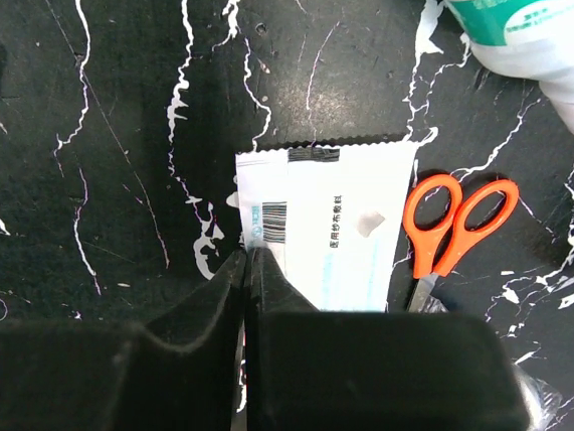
Query: What's the lateral misalignment of the white bottle relative to the jaws? Measure in millimeters.
Result: right 59
